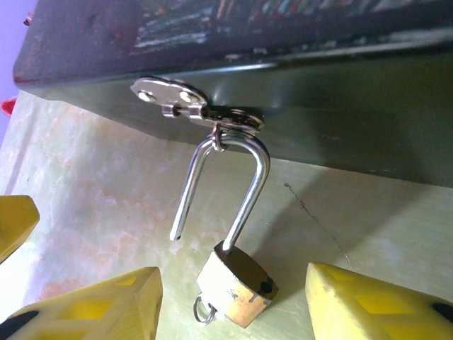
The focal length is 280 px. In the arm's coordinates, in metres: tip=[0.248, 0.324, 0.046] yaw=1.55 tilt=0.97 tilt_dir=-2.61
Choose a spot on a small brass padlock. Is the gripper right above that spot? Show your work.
Small brass padlock: pixel (237, 284)
Going straight down, the gripper lands at: (281, 275)
Gap right in the image ≈ -0.008 m
Gap up in the image ≈ -0.002 m
Image right, in the arm's axes = (cos(yaw), sin(yaw)) = (cos(1.55), sin(1.55)) = (0.021, 1.000)
Image up, in the arm's axes = (-sin(yaw), cos(yaw)) = (-1.000, 0.021)
Move = gap right * image right + gap up * image up = -0.008 * (0.021, 1.000) + (-0.002) * (-1.000, 0.021) = (0.002, -0.008) m
Goal = tip + move = (0.248, 0.324) + (0.002, -0.008) = (0.250, 0.316) m
Distance to move = sqrt(0.002^2 + (-0.008)^2) = 0.008 m
Lined up (within 0.02 m)? 0.008 < 0.02, so yes
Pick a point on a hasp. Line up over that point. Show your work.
Hasp: pixel (185, 106)
Going straight down, the gripper lands at: (281, 275)
Gap right in the image ≈ 0.015 m, after correcting for the viewing angle (in raw pixels, the point is left of the landing spot)
Gap up in the image ≈ 0.042 m
Image right, in the arm's axes = (cos(yaw), sin(yaw)) = (cos(1.55), sin(1.55)) = (0.021, 1.000)
Image up, in the arm's axes = (-sin(yaw), cos(yaw)) = (-1.000, 0.021)
Move = gap right * image right + gap up * image up = 0.015 * (0.021, 1.000) + 0.042 * (-1.000, 0.021) = (-0.042, 0.016) m
Goal = tip + move = (0.248, 0.324) + (-0.042, 0.016) = (0.206, 0.340) m
Distance to move = sqrt((-0.042)^2 + 0.016^2) = 0.045 m
Lined up already (within 0.02 m)? 0.045 >= 0.02, so no
